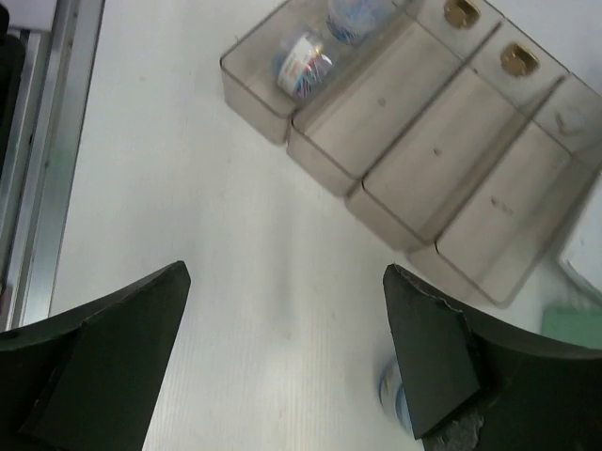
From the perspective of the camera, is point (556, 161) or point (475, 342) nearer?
point (475, 342)

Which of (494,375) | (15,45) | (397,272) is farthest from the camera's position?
(15,45)

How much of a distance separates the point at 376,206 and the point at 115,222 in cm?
23.2

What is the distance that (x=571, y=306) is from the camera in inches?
14.11

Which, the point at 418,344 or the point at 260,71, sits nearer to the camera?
the point at 418,344

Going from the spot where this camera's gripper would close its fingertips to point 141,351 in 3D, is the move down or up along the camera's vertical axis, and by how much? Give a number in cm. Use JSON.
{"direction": "down", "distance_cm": 1.9}

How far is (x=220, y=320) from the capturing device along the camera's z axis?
12.78 inches

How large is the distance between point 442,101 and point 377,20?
0.363 ft

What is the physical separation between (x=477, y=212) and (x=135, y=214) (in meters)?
0.334

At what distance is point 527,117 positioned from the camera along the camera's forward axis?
0.401 meters

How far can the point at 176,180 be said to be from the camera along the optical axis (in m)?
0.344

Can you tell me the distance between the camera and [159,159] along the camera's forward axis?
1.134ft

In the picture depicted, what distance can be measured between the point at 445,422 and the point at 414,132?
34.3cm

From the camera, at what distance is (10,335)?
0.075m

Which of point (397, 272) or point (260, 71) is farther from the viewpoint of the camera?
point (260, 71)

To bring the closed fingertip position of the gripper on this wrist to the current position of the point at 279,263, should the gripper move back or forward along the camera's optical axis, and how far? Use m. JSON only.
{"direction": "forward", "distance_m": 0.192}

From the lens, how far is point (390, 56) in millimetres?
398

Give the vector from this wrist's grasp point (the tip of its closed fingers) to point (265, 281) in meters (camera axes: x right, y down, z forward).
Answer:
(-0.026, 0.029, 0.187)

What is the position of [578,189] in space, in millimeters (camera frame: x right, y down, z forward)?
(300, -45, 393)

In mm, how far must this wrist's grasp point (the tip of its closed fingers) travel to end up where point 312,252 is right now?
198

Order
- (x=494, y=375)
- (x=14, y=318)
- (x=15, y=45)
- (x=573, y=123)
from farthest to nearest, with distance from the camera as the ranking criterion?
(x=573, y=123), (x=15, y=45), (x=14, y=318), (x=494, y=375)

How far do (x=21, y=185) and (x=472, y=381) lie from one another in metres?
0.398

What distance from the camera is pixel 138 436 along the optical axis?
10.6cm

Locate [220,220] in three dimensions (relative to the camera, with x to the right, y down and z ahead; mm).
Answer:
(-75, -10, 342)

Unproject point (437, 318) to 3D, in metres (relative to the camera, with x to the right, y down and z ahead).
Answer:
(0.035, 0.022, 0.093)

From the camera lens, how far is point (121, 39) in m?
0.364

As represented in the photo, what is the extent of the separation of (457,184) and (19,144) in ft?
1.382
